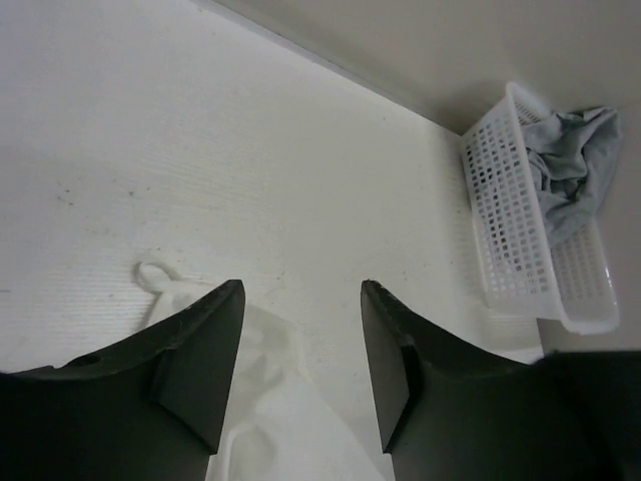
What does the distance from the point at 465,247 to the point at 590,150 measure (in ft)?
0.954

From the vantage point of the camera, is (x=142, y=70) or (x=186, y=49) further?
(x=186, y=49)

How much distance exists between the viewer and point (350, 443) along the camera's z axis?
1.133ft

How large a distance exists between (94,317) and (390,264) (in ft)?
0.978

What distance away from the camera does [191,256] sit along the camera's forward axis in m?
0.297

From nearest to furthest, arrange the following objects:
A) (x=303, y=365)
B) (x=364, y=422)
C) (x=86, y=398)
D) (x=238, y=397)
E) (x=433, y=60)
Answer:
(x=86, y=398) < (x=238, y=397) < (x=303, y=365) < (x=364, y=422) < (x=433, y=60)

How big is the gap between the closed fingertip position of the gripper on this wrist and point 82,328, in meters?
0.169

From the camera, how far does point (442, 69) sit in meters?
0.522

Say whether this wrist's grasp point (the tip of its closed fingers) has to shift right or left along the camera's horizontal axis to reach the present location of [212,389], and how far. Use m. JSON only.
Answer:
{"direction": "left", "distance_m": 0.022}

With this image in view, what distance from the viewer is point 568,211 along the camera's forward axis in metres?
0.627

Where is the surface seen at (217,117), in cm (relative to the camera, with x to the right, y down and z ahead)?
(-8.4, -11.3, 34.4)

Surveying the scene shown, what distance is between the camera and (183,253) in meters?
0.294

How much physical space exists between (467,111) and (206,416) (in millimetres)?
622

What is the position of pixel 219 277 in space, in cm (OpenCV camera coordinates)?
(-7.3, 2.4, 30.7)

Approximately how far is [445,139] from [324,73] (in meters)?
0.242

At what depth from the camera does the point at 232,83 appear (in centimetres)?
36.3

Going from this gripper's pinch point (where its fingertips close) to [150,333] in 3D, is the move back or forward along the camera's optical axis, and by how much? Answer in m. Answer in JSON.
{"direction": "back", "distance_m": 0.055}

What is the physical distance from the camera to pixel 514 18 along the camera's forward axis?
0.444 meters

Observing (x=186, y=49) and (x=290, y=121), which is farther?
(x=290, y=121)

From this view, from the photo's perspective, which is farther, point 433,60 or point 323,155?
point 433,60

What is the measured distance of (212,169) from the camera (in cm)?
32.7

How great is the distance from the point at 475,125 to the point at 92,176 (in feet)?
1.724

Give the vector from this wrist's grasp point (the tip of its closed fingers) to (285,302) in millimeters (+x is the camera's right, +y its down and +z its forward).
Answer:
(-19, 32, 191)

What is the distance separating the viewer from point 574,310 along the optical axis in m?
0.629

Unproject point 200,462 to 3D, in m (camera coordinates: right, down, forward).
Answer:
(-0.027, 0.053, 0.094)

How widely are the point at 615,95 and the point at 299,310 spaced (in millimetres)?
619

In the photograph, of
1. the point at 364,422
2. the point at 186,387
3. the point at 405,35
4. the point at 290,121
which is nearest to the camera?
the point at 186,387
